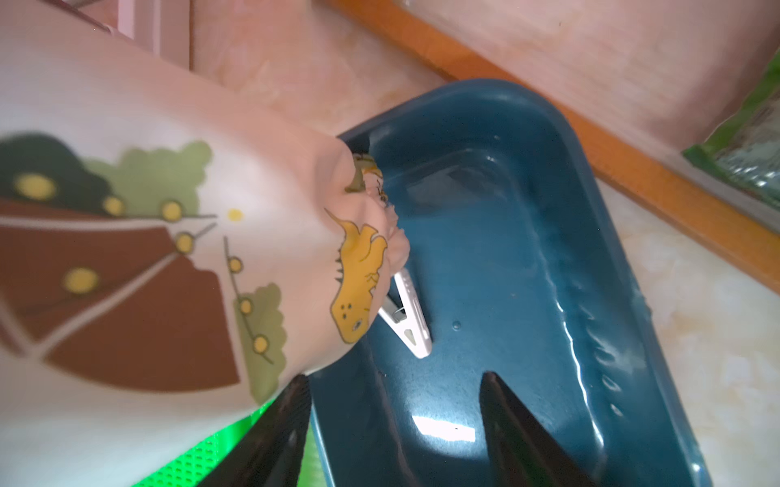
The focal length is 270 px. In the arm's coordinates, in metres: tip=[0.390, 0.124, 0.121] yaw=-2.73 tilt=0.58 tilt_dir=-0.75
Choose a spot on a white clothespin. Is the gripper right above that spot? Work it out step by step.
White clothespin: pixel (412, 319)
Spot straight below the gripper: (429, 320)
Error right in the picture ≈ -0.010 m
Error up in the picture ≈ 0.003 m
Picture right, in the arm's axes = (cos(yaw), sin(yaw)) = (cos(-2.73), sin(-2.73)) = (-0.916, -0.400)
Picture up, in the arm's axes = (-sin(yaw), cos(yaw)) = (0.400, -0.916)
Move = error right × picture right + error up × picture up = -0.010 × (-0.916, -0.400) + 0.003 × (0.400, -0.916) = (0.010, 0.001) m
Goal = tip + move = (0.390, 0.124) + (0.010, 0.001) = (0.400, 0.125) m
Distance to move = √(0.010² + 0.001²) = 0.010 m
Lined up (within 0.02 m)? 0.010 < 0.02, so yes
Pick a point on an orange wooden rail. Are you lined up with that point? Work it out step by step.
Orange wooden rail: pixel (633, 168)
Spot straight below the gripper: (429, 320)
Error right in the picture ≈ 0.116 m
Error up in the picture ≈ 0.090 m
Picture right, in the arm's axes = (cos(yaw), sin(yaw)) = (cos(-2.73), sin(-2.73)) = (-0.916, -0.400)
Picture up, in the arm's axes = (-sin(yaw), cos(yaw)) = (0.400, -0.916)
Move = error right × picture right + error up × picture up = 0.116 × (-0.916, -0.400) + 0.090 × (0.400, -0.916) = (-0.070, -0.129) m
Goal = tip + move = (0.390, 0.124) + (-0.070, -0.129) = (0.320, -0.005) m
Distance to move = √((-0.070)² + (-0.129)²) = 0.147 m
Lined up (within 0.02 m)? 0.147 ≥ 0.02, so no
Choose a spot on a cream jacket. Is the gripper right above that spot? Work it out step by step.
Cream jacket: pixel (254, 168)
Spot straight below the gripper: (429, 320)
Error right in the picture ≈ -0.031 m
Error up in the picture ≈ 0.066 m
Picture right, in the arm's axes = (cos(yaw), sin(yaw)) = (cos(-2.73), sin(-2.73)) = (-0.916, -0.400)
Picture up, in the arm's axes = (-sin(yaw), cos(yaw)) = (0.400, -0.916)
Move = error right × picture right + error up × picture up = -0.031 × (-0.916, -0.400) + 0.066 × (0.400, -0.916) = (0.055, -0.048) m
Goal = tip + move = (0.390, 0.124) + (0.055, -0.048) = (0.445, 0.076) m
Distance to move = √(0.055² + (-0.048)²) = 0.073 m
Lined up (within 0.02 m)? 0.073 ≥ 0.02, so no
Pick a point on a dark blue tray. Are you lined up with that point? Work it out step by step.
Dark blue tray: pixel (590, 236)
Spot straight below the gripper: (429, 320)
Error right in the picture ≈ 0.082 m
Error up in the picture ≈ 0.053 m
Picture right, in the arm's axes = (cos(yaw), sin(yaw)) = (cos(-2.73), sin(-2.73)) = (-0.916, -0.400)
Picture up, in the arm's axes = (-sin(yaw), cos(yaw)) = (0.400, -0.916)
Move = error right × picture right + error up × picture up = 0.082 × (-0.916, -0.400) + 0.053 × (0.400, -0.916) = (-0.054, -0.081) m
Goal = tip + move = (0.390, 0.124) + (-0.054, -0.081) = (0.336, 0.043) m
Distance to move = √((-0.054)² + (-0.081)²) = 0.097 m
Lined up (within 0.02 m)? 0.097 ≥ 0.02, so no
